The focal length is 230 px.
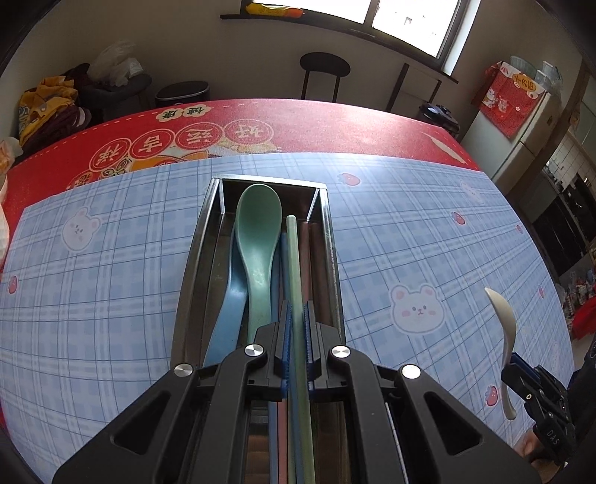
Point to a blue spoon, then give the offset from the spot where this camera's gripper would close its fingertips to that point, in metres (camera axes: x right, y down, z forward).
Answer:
(227, 309), offset (-0.042, 0.003, 0.003)

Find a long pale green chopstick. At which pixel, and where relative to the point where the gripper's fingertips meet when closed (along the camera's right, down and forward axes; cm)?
(294,268), offset (-0.1, -2.2, 0.7)

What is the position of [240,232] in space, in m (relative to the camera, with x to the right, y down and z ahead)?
(-0.040, -0.011, 0.161)

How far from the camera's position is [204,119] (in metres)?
0.307

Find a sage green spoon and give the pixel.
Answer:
(259,238)

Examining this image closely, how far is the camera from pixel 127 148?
0.802ft

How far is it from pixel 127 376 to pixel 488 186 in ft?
2.281

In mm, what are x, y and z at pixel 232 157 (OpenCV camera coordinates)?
(-77, -110, 258)

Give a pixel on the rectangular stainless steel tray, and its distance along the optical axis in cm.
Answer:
(330, 238), 16.1 cm

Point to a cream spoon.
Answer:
(505,328)

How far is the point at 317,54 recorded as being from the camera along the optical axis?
791 millimetres

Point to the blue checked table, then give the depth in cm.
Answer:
(112, 283), 14.7 cm

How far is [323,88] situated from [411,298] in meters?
1.179

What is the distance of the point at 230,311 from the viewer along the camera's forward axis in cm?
13.3

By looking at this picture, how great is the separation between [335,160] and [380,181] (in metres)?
0.066

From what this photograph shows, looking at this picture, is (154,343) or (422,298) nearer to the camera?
(154,343)

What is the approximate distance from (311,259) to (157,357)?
14.1 centimetres

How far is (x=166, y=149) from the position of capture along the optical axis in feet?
0.825

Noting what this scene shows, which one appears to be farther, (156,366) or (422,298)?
(422,298)

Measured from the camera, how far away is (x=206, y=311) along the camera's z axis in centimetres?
15.4

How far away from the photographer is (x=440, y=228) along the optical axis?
258mm

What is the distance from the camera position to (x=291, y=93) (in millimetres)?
980
